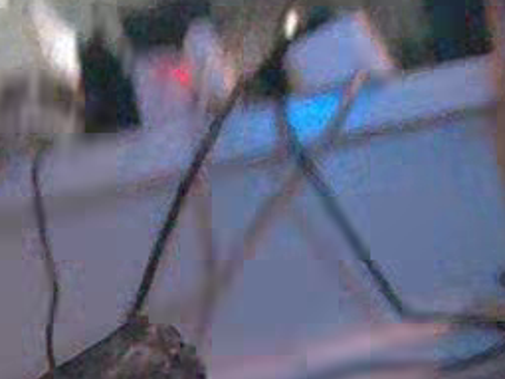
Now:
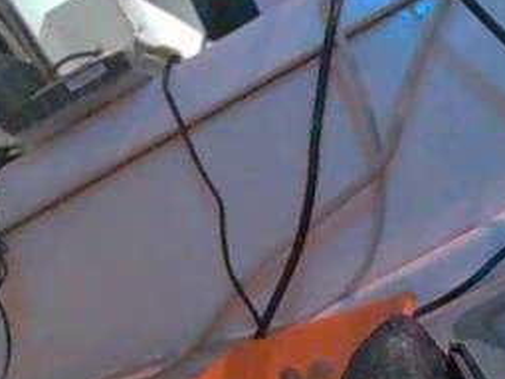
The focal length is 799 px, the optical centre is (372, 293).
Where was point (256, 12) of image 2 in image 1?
[137, 124]
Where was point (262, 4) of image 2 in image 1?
[145, 118]
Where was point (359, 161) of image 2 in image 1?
[194, 278]
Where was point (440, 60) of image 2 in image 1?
[286, 212]
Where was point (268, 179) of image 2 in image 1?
[106, 273]
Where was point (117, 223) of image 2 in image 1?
out of view
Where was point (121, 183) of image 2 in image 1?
out of view
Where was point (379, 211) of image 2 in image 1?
[201, 325]
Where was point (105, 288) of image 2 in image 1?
out of view
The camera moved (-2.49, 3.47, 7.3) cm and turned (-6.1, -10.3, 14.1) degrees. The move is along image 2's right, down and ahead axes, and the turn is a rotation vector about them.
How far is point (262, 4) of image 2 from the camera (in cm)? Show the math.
In image 1: (145, 118)
Lens distortion: small
Corrected for the turn = (145, 118) rotated by (6.1, 10.3, -14.1) degrees = (244, 79)
Disparity in y = 79 - 4 = 75 px
Pixels from centre = 79 - 293 = -214 px
Depth = (focal length × move down - pixels from centre × move ahead) / disparity = (799 × 3.47 - (-214) × 7.3) / 75 = (2772.53 - (-1562.2)) / 75 = 4334.73 / 75 = 57.8 cm
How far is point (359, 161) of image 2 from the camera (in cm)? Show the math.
In image 1: (194, 278)
Lens distortion: small
Corrected for the turn = (194, 278) rotated by (6.1, 10.3, -14.1) degrees = (330, 220)
Disparity in y = 220 - 161 = 59 px
Pixels from centre = 220 - 293 = -73 px
Depth = (focal length × move down - pixels from centre × move ahead) / disparity = (799 × 3.47 - (-73) × 7.3) / 59 = (2772.53 - (-532.9)) / 59 = 3305.43 / 59 = 56.0 cm
